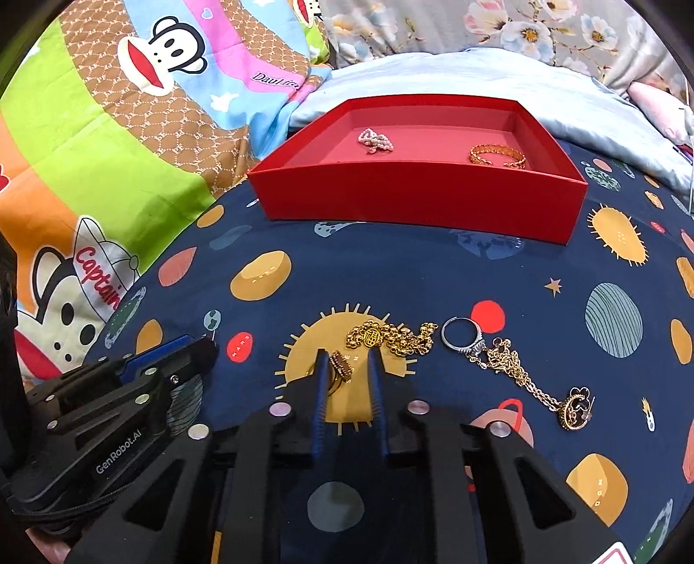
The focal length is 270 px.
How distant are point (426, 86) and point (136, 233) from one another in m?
0.488

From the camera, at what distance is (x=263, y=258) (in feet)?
0.627

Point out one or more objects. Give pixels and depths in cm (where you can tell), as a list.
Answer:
- gold chain (393, 339)
- gold ring (337, 372)
- gold bangle (497, 156)
- silver ring (463, 335)
- red box (417, 204): 16.1 cm

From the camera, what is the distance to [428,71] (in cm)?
48.4

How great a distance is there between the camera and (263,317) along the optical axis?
0.157 metres

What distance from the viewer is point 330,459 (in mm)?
101

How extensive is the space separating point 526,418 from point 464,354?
4.5 cm

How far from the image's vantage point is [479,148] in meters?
0.230

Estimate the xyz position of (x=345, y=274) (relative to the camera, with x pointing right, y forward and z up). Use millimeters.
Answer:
(-2, 164, 11)

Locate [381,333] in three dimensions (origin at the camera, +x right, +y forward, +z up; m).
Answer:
(0.017, 0.134, -0.021)

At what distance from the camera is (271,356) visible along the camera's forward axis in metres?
0.140

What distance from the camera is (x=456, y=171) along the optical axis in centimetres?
13.2

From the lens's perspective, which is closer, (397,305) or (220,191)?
(397,305)

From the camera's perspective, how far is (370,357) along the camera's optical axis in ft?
0.378

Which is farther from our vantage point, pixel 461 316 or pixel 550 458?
pixel 461 316

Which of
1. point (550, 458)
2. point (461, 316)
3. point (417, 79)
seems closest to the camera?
point (550, 458)

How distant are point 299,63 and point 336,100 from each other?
279mm

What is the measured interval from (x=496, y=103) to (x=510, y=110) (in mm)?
21
